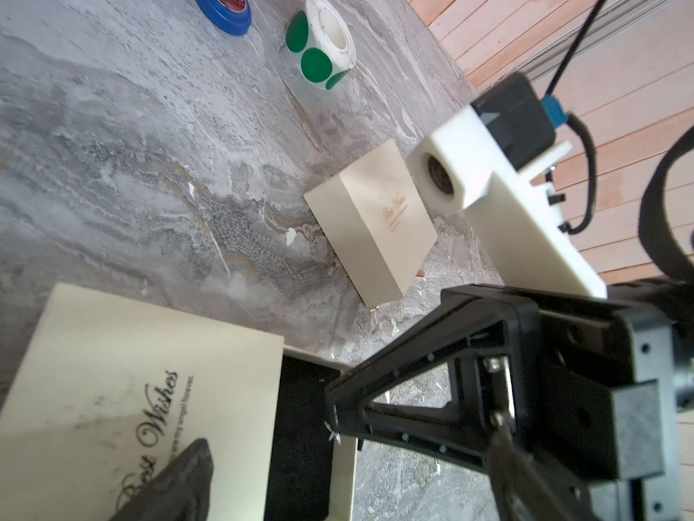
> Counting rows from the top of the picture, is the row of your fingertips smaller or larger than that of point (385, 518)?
smaller
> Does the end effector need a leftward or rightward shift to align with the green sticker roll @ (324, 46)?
left
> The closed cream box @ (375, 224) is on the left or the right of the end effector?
right
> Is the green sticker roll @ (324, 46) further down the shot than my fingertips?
no
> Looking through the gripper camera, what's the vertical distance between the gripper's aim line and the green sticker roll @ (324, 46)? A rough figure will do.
up by 13 cm
